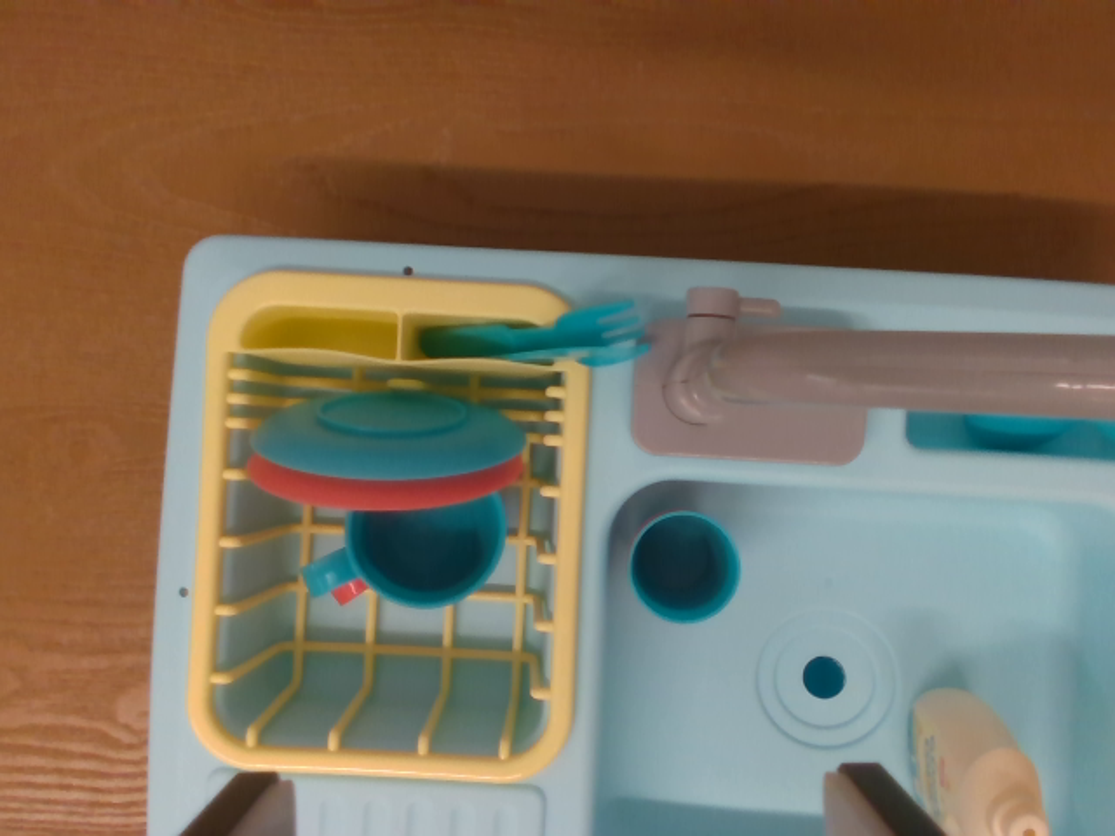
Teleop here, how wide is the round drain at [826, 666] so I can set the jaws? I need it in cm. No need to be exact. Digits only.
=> 6
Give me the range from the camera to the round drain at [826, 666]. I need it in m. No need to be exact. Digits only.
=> 0.46
